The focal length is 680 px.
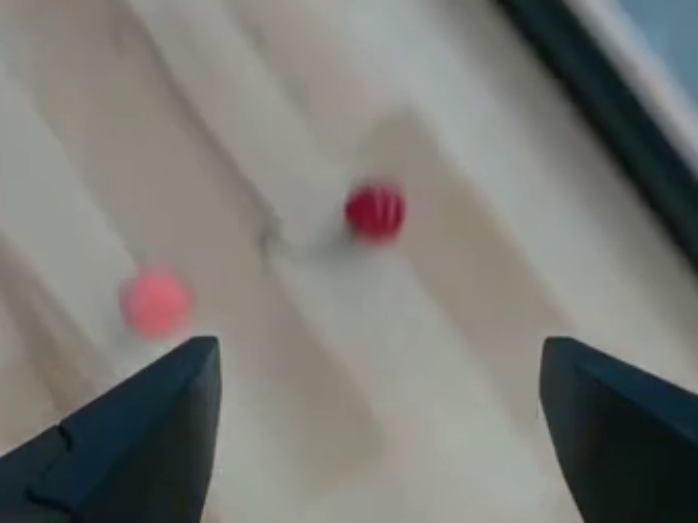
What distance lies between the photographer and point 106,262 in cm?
27.7

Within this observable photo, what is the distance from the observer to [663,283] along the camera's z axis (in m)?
0.285

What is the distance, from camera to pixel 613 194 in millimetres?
287

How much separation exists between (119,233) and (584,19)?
0.213 meters

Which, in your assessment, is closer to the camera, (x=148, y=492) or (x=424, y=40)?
(x=148, y=492)

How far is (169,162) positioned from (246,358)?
8.7 centimetres

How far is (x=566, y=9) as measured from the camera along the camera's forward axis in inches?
11.10

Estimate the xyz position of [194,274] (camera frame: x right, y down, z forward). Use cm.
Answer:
(-6.4, 0.5, 27.8)

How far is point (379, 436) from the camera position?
10.91 inches

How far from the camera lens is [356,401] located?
0.910 ft

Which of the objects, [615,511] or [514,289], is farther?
[514,289]

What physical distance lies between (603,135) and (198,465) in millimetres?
245

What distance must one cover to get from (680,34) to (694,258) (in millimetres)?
1043

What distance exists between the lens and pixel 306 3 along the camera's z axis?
287 mm

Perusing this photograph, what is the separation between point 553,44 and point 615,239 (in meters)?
0.086

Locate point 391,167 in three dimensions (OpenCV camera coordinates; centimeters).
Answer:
(1.8, -4.0, 28.4)

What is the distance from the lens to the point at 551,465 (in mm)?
282

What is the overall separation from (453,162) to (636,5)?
105.8 centimetres

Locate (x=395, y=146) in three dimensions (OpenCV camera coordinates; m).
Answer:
(0.019, -0.049, 0.285)

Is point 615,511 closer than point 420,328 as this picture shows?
Yes

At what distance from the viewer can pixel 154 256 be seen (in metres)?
0.278
